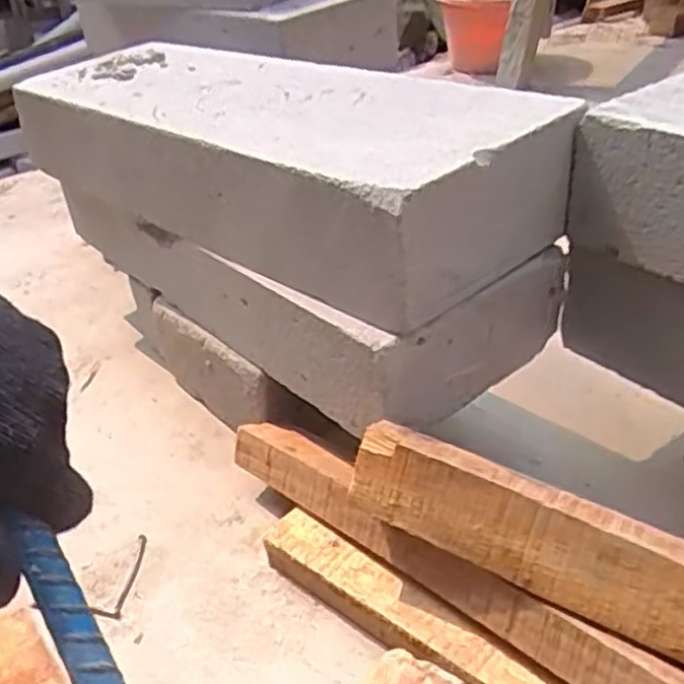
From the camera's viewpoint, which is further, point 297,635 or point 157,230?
point 157,230

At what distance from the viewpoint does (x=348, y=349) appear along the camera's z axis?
1.780 feet

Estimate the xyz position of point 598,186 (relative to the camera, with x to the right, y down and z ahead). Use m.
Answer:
(0.186, -0.113, 0.583)

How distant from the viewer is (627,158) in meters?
0.555

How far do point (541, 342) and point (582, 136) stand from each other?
161 millimetres

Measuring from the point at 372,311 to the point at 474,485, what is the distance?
0.446 ft

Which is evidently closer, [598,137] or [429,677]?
[429,677]

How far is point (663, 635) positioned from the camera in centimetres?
43.7

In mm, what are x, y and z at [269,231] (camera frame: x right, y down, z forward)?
(-57, -84, 581)

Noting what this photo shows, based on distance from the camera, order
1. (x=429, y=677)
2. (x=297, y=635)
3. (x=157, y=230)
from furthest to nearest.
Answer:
1. (x=157, y=230)
2. (x=297, y=635)
3. (x=429, y=677)

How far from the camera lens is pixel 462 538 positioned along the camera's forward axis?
489 millimetres

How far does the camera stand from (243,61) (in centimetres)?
82.6

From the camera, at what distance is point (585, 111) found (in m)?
0.577

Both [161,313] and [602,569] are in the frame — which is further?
[161,313]

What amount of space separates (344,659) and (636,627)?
0.200 metres

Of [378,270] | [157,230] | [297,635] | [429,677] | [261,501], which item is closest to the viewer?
[429,677]

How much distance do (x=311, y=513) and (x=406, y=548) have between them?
3.97 inches

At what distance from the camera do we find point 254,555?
62.6 centimetres

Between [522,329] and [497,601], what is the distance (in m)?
0.218

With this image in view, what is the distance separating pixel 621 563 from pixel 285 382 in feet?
1.006

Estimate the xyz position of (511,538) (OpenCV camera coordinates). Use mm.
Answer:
(103, 121, 473)

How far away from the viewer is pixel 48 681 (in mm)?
447

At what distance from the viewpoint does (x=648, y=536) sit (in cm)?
45.2
